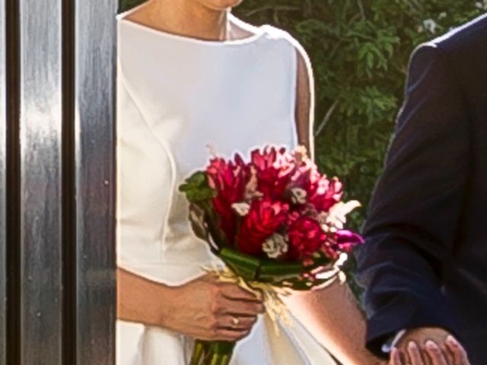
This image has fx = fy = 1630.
Along the camera's viewing axis, the suit sleeve at <416, 206> is 2.70 m out.
In this image, the depth of the spot at <178, 23> is roughly 2.74 m.
The camera is separated from the red flower at <227, 189> by 2.63 m.
